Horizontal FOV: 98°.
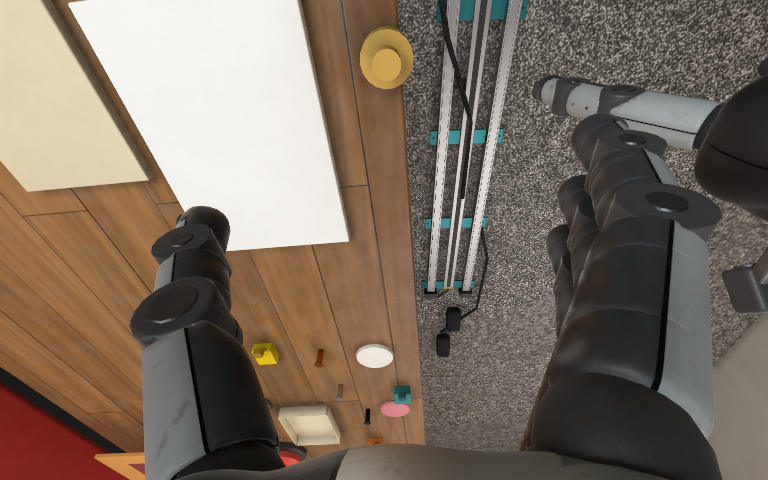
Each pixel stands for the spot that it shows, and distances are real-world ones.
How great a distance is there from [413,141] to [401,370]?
914mm

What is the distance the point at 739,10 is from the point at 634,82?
33.5cm

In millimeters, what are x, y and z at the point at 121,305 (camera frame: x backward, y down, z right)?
(-776, 152, -609)

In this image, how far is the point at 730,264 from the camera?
1.83 meters

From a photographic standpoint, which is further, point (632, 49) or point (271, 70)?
point (632, 49)

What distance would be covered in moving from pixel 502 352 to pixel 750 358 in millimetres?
1566

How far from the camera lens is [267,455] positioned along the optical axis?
6.2 cm

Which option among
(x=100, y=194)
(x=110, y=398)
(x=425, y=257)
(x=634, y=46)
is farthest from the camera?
(x=425, y=257)

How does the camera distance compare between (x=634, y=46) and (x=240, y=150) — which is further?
(x=634, y=46)

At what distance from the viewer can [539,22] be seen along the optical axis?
1.15m

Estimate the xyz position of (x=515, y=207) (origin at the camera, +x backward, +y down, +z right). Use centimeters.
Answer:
(-161.0, -15.6, 63.3)

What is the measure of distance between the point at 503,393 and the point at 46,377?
274.4cm

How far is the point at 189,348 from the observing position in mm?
76

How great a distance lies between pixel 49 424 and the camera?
46.97 inches

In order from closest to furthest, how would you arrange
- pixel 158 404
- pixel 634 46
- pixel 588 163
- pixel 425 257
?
1. pixel 158 404
2. pixel 588 163
3. pixel 634 46
4. pixel 425 257

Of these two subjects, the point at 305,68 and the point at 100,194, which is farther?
the point at 100,194

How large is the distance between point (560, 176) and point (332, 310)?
1251 mm

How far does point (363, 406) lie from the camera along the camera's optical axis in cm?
107.6

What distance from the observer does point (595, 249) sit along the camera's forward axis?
66 millimetres

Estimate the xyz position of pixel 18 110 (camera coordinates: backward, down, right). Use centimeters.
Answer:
(-48.6, -18.8, -53.0)

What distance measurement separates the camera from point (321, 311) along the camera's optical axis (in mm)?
787

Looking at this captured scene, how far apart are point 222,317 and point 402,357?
86.9 cm

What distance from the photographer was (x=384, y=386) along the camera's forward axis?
998 millimetres
